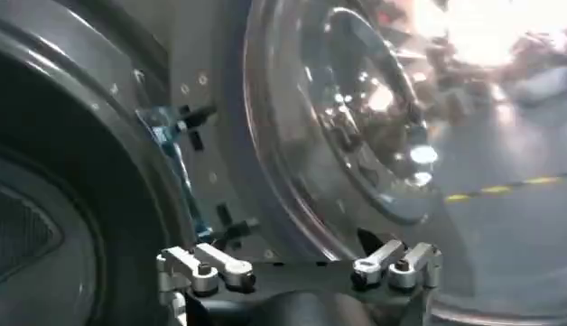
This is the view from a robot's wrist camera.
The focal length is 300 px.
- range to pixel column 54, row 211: 0.73m
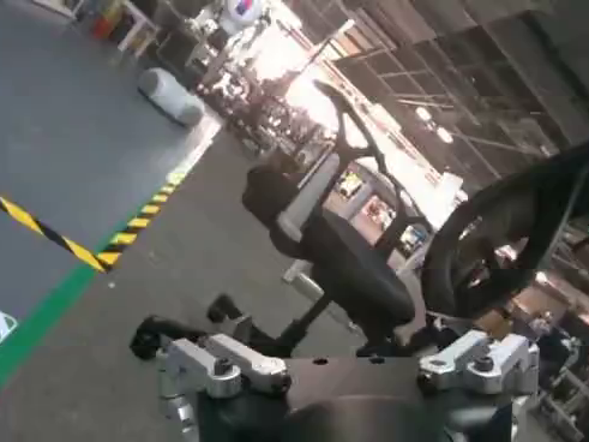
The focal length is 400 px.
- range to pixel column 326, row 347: 1.93m
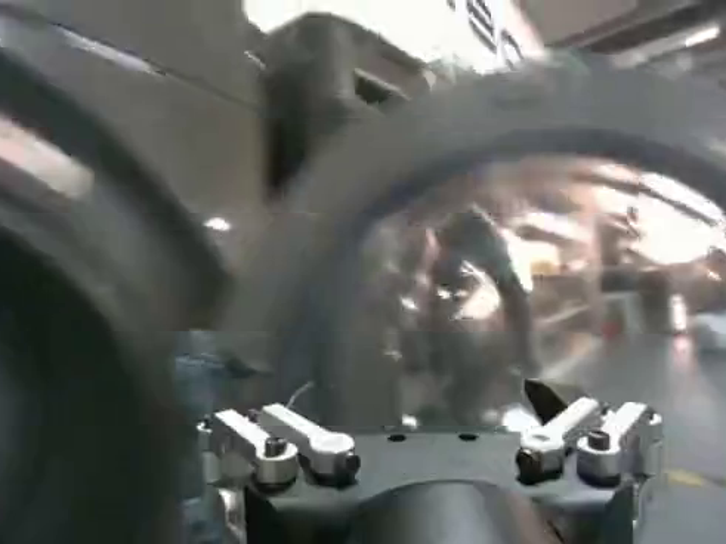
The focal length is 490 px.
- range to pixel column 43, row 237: 0.34m
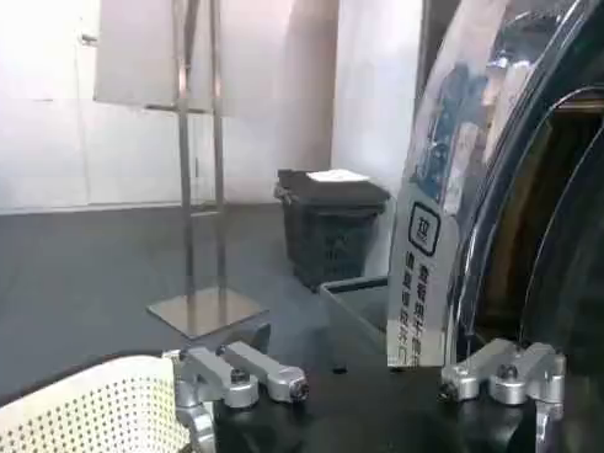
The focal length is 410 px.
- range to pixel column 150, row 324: 1.37m
